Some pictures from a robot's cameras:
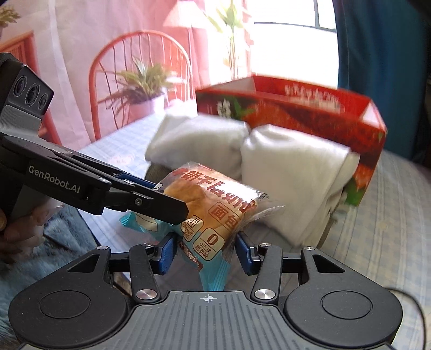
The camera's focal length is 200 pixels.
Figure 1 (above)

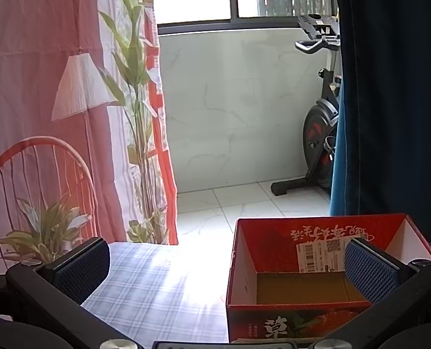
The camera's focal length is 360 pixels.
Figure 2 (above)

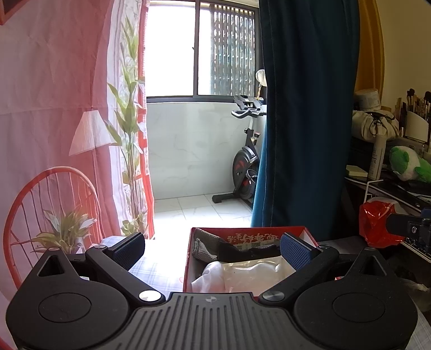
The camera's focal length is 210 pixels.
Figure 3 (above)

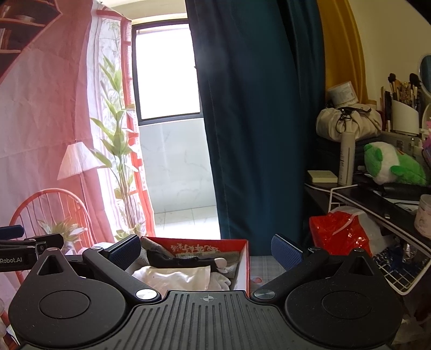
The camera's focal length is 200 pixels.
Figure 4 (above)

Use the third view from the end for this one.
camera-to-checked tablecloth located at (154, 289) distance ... 0.662 m.
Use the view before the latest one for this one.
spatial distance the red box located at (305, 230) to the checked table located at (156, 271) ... 0.421 m.
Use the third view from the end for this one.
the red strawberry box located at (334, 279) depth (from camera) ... 0.622 m.
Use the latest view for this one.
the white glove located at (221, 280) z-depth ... 0.418 m.
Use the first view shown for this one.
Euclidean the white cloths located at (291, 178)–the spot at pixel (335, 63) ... 2.097 m.
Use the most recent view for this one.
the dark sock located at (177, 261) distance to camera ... 0.446 m.
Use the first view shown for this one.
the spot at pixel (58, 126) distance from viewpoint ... 0.437 m.
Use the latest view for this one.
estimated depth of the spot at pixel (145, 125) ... 2.042 m.
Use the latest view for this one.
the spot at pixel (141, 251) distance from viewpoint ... 0.508 m.
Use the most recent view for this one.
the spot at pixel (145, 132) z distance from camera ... 2.063 m.
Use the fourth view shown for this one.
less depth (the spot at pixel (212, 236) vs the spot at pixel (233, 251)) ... The spot at pixel (233, 251).
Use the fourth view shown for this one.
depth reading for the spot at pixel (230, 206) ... 0.629 m.
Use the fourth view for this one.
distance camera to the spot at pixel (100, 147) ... 0.815 m.
